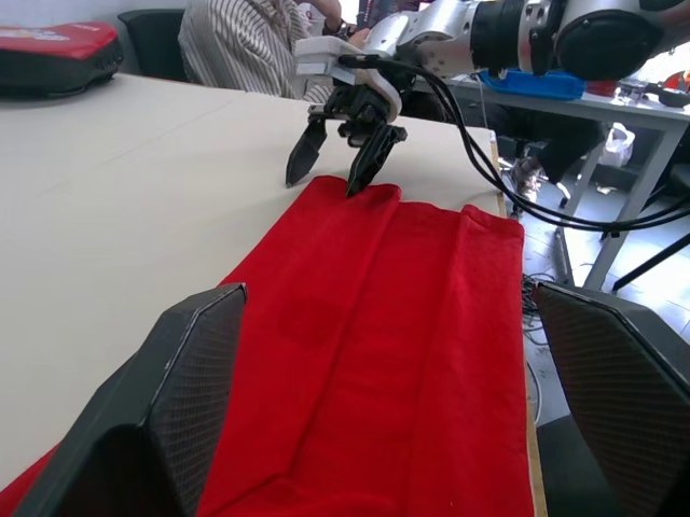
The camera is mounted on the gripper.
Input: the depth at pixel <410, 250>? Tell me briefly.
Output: The depth is 32.9cm.
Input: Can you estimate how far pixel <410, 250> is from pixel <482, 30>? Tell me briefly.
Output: Close to 19.9cm.
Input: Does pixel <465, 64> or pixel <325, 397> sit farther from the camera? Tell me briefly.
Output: Pixel <465, 64> is farther.
